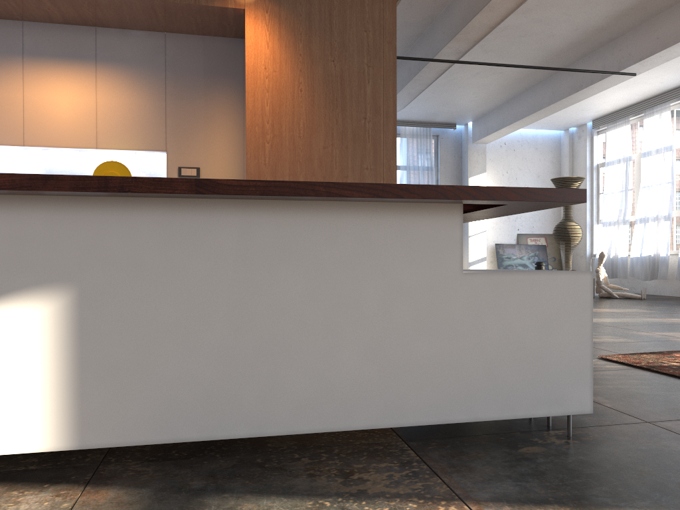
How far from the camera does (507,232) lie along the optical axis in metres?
14.6

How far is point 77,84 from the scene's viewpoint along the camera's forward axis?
169 inches

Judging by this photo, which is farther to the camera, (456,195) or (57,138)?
(57,138)

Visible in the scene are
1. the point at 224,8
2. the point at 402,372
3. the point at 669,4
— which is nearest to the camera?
the point at 402,372

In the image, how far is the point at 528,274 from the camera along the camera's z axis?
221cm

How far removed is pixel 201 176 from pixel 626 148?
1091 cm

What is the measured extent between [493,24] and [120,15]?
14.5 ft

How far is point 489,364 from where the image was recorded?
2.18 meters

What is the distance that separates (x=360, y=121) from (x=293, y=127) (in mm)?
481

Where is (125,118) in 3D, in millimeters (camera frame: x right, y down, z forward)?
(-1781, -1111, 4375)

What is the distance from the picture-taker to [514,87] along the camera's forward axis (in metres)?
11.1

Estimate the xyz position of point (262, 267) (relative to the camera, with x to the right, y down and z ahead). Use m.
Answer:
(-0.35, 0.00, 1.99)

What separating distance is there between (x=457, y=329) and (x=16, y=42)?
156 inches

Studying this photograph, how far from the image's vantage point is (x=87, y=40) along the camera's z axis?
4.31 metres

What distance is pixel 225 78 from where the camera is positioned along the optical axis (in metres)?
4.54

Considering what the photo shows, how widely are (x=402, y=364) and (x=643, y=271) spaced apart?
441 inches

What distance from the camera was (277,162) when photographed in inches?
161

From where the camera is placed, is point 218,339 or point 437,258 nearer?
point 218,339

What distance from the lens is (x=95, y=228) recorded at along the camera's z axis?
187 cm

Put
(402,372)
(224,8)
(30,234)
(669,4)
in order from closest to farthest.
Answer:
(30,234), (402,372), (224,8), (669,4)

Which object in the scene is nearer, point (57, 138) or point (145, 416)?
point (145, 416)

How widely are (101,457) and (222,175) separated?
2798mm

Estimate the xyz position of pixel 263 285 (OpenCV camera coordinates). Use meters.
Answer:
(-0.34, 0.06, 1.99)
